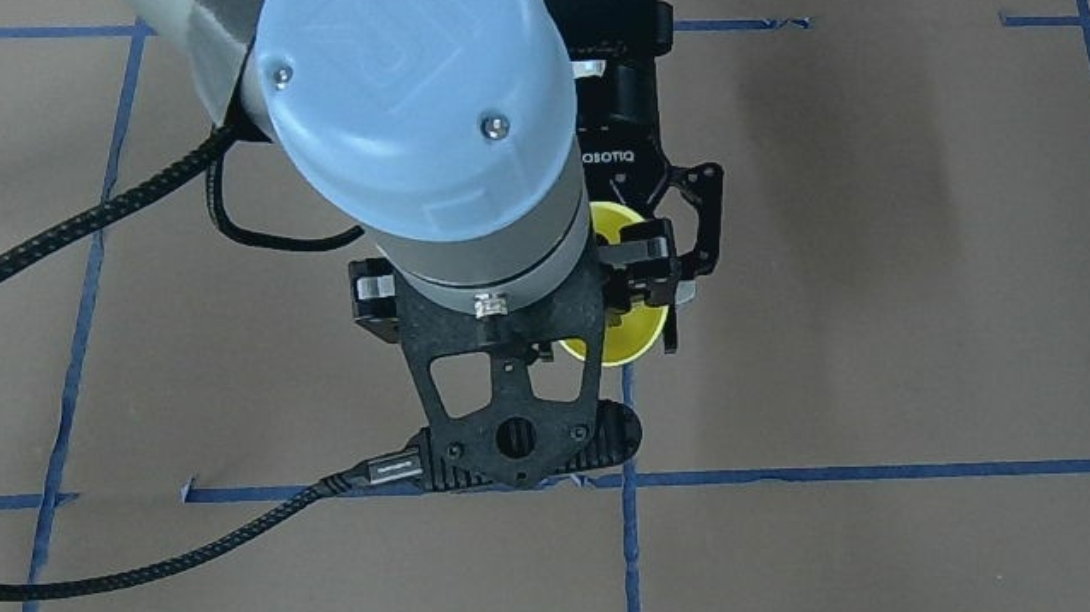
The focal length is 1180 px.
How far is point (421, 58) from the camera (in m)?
0.291
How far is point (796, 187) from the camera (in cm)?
94.0
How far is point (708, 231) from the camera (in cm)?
65.3
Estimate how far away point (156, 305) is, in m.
0.876
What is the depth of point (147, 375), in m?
0.851
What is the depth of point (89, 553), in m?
0.797
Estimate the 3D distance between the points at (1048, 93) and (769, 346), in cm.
33.7
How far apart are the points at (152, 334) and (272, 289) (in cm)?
8.9
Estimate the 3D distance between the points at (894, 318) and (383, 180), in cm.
64.4
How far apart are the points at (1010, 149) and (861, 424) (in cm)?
27.7
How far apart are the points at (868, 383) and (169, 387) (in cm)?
50.7
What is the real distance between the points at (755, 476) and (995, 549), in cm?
17.5
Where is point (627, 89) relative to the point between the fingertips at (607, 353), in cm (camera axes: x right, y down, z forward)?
1.2, -14.4, -0.6
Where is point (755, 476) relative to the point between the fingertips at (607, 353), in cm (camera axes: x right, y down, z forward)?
8.9, 9.0, 19.1
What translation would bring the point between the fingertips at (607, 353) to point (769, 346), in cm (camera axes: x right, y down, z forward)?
10.1, -0.2, 23.4
